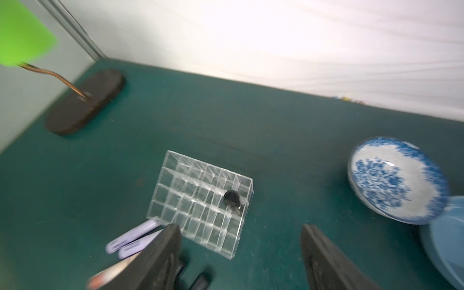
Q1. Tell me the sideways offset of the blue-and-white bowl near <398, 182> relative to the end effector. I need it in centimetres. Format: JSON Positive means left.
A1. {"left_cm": -26.0}

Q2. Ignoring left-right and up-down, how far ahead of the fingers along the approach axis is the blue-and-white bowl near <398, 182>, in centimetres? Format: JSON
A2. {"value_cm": 14.6}

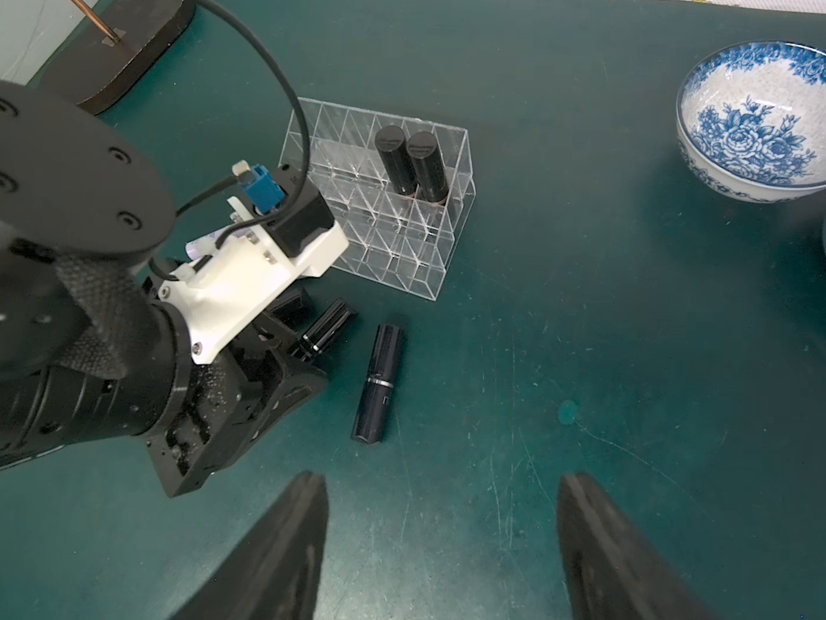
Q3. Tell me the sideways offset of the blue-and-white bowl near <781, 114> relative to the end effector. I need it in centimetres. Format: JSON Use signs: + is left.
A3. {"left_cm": -25.9}

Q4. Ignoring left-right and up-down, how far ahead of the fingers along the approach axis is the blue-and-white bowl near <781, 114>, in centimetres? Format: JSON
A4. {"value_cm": 25.5}

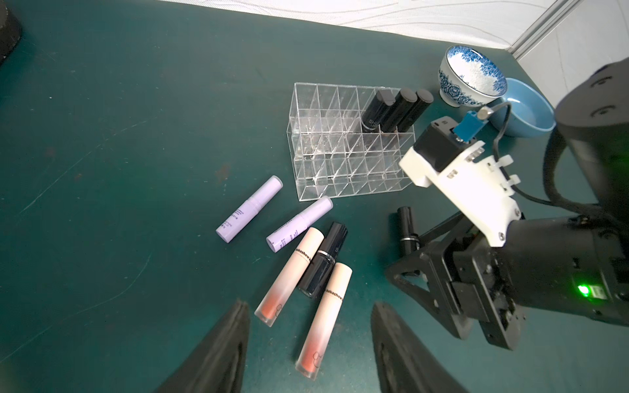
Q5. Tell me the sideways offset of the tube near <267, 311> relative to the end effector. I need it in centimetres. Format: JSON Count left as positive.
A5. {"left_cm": 3.7}

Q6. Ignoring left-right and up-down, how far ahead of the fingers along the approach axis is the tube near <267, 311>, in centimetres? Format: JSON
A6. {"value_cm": 6.2}

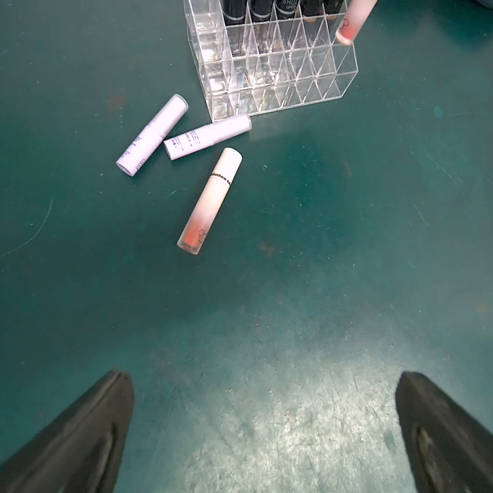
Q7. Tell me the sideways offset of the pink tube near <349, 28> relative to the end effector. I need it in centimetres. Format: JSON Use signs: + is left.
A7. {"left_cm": -7.4}

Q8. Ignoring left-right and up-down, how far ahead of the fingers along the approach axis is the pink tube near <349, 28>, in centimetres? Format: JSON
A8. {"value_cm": 23.8}

